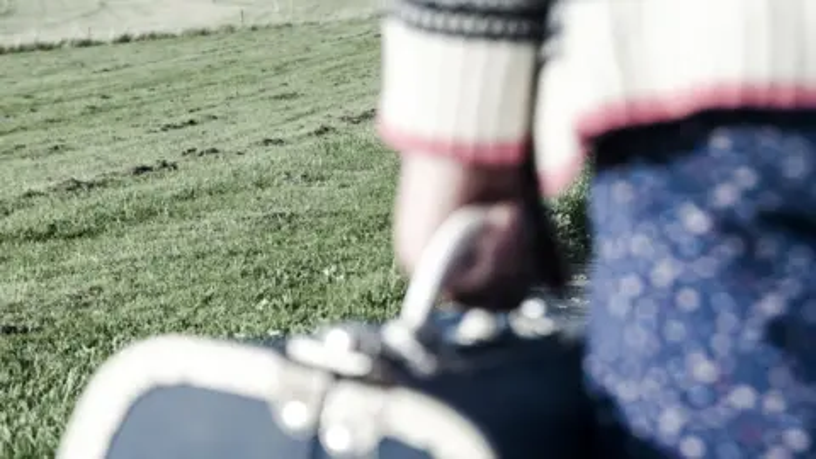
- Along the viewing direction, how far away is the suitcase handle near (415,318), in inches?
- 65.2 in
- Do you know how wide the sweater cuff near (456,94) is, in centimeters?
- 10.2 cm
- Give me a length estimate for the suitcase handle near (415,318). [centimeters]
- 17.0 cm
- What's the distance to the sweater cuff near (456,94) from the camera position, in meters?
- 1.650 m
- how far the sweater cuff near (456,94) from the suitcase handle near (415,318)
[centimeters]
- 15.1 cm
